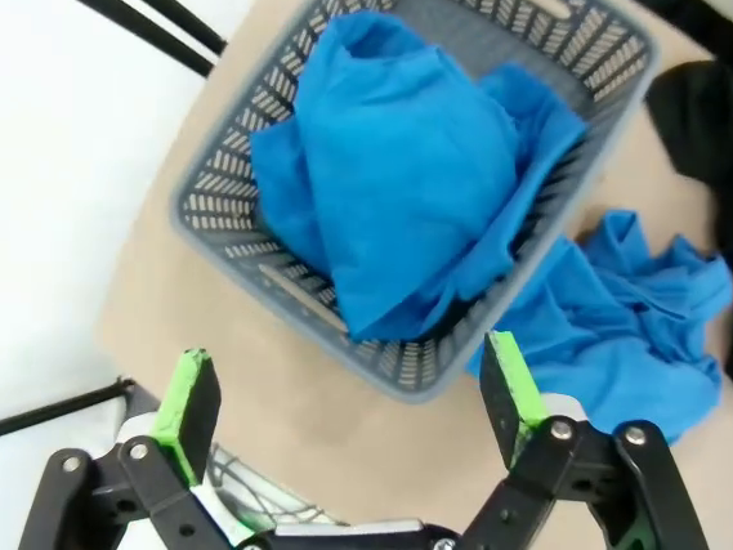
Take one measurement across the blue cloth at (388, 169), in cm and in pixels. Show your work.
Physical span ≈ 17.1 cm
Opposite edges: (295, 104), (509, 253)
Span in the image = √((509 − 295)² + (253 − 104)²) = 261 px
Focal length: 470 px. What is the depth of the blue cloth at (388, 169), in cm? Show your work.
Depth = focal length × physical span ÷ span in the image = 470 × 17.1 ÷ 261 = 30.8 cm
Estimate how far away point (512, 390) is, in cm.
10.7
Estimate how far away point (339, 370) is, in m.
0.422
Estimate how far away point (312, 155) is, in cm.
30.9
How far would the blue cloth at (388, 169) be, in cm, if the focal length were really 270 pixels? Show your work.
Depth = focal length × physical span ÷ span in the image = 270 × 17.1 ÷ 261 = 17.7 cm
